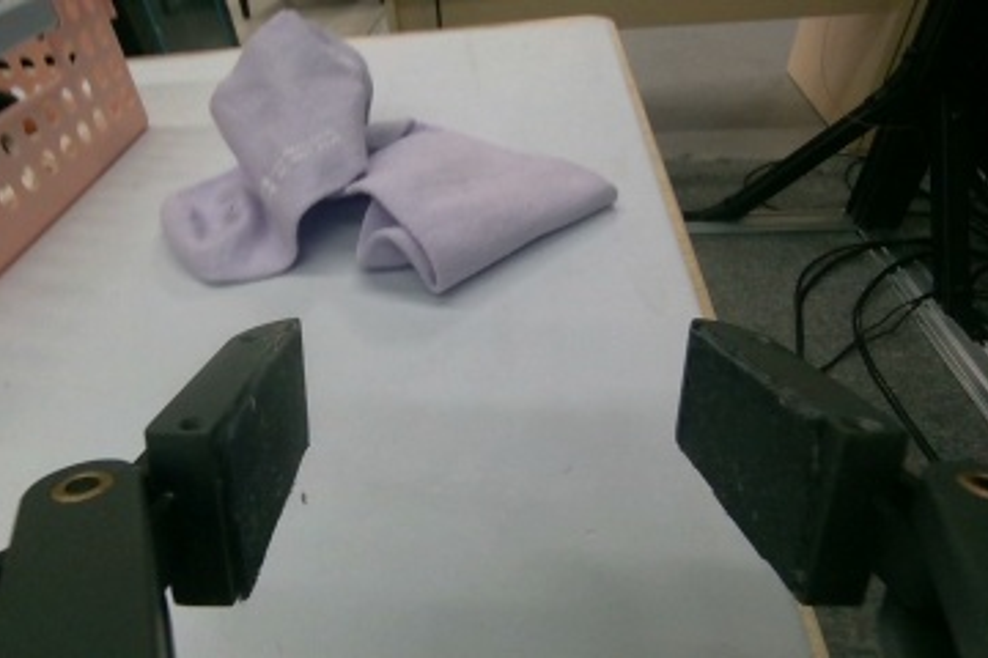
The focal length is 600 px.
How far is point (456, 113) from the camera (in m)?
0.307
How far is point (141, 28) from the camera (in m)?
1.409
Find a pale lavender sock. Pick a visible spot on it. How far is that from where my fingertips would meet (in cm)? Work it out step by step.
Where the fingertips would meet: pixel (492, 374), depth ≈ 11.2 cm
Pale lavender sock: pixel (292, 100), depth ≈ 22.4 cm
Ahead = object depth − fingertip depth = 22.4 − 11.2 = 11.2 cm
Right of the fingertips ≈ -6.6 cm
Down from the fingertips ≈ -9.5 cm
Total distance = √(ahead² + right² + down²) = √(11.2² + (-6.6)² + (-9.5)²) = 16.1 cm
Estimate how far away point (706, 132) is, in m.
1.612
